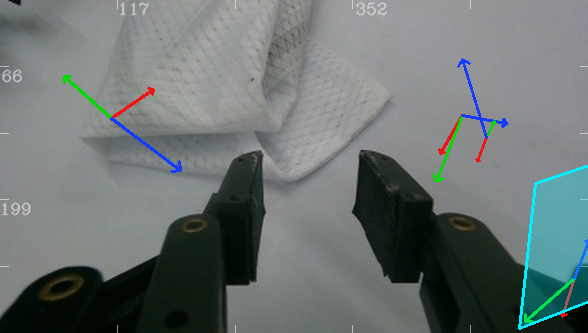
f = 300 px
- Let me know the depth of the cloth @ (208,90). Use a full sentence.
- The distance between the camera and the cloth @ (208,90) comes out to 150 mm.
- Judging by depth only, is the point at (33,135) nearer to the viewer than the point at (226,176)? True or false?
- false
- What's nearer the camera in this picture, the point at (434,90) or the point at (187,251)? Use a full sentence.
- For the point at (434,90) versus the point at (187,251), closer to the camera is the point at (187,251).
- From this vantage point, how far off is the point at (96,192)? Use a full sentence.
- Along the camera's viewing axis, the point at (96,192) is 179 mm out.
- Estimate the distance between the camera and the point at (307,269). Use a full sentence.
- The camera depth at the point at (307,269) is 141 mm.
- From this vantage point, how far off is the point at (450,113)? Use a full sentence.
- In camera coordinates, the point at (450,113) has a depth of 170 mm.
